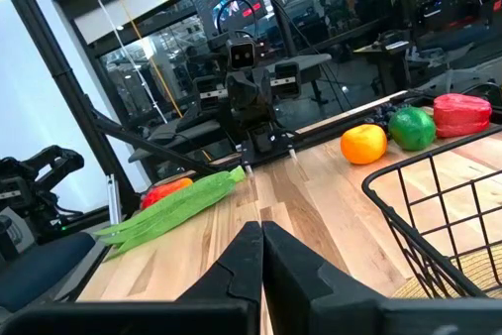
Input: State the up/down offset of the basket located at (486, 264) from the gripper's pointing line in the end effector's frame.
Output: Down 119 millimeters.
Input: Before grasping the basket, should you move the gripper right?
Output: Yes.
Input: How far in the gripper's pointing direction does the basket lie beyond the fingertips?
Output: Approximately 148 millimeters.
